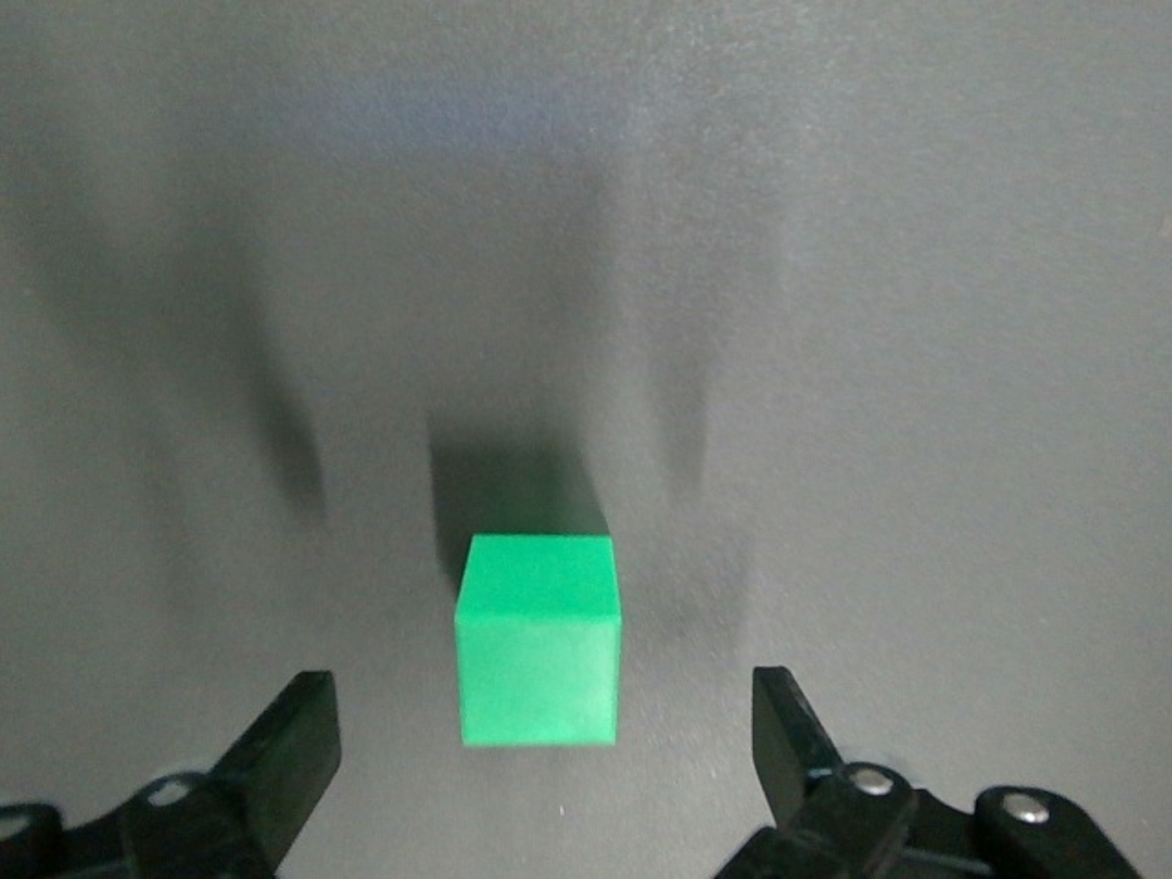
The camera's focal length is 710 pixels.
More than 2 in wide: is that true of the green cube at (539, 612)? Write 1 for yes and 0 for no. 0
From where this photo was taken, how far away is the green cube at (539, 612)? about 15.0 cm
